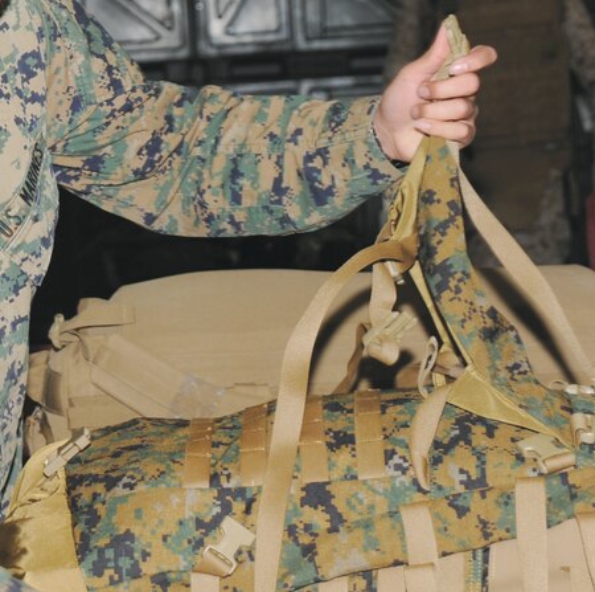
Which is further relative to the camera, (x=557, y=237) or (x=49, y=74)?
(x=557, y=237)

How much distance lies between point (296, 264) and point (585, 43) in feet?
4.90

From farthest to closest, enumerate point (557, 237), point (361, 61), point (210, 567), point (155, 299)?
point (361, 61)
point (557, 237)
point (155, 299)
point (210, 567)

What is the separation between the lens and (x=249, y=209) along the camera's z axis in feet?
5.12

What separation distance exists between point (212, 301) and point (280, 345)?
117 mm

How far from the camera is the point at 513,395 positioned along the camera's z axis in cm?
140

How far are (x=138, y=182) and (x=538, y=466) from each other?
1.75 feet

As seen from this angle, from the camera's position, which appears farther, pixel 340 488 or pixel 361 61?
pixel 361 61

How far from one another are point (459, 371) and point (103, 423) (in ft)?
1.80

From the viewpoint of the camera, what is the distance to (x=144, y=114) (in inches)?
60.5

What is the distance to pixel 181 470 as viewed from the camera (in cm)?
136

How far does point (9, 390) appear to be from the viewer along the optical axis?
135 centimetres

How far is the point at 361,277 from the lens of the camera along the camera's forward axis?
1.94 m

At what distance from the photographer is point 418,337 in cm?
199

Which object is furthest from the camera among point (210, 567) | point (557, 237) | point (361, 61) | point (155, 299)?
point (361, 61)

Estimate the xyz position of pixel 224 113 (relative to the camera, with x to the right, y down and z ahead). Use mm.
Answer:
(-82, -204, 1587)

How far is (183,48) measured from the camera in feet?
23.5

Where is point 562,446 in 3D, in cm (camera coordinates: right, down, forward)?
(25, 14, 138)

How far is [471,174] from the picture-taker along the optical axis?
4997mm

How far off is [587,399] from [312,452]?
30cm

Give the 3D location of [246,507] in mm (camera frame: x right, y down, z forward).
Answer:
(-48, 198, 1344)

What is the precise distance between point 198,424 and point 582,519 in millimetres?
388

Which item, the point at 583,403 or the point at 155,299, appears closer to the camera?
the point at 583,403
